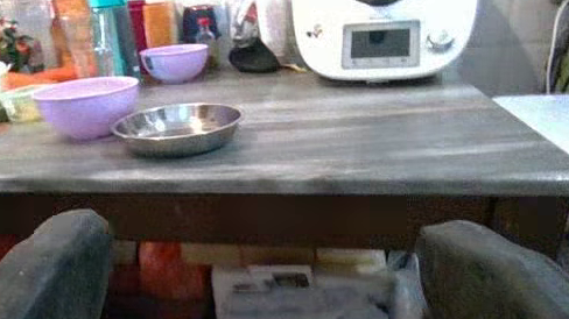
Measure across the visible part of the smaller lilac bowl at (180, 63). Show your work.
Actual size ≈ 13.1 cm
Edges: (141, 66), (207, 62)
Apparent size = √((207 - 141)² + (66 - 62)²) = 66 px
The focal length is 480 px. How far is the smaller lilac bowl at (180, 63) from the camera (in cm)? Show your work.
Distance from the camera = focal length × actual size / apparent size = 480 × 13.1 / 66 = 95.3 cm
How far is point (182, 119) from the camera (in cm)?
60.5
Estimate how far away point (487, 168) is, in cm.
41.8
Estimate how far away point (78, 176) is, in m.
0.493
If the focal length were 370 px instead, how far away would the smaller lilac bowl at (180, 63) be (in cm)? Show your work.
Distance from the camera = focal length × actual size / apparent size = 370 × 13.1 / 66 = 73.4 cm
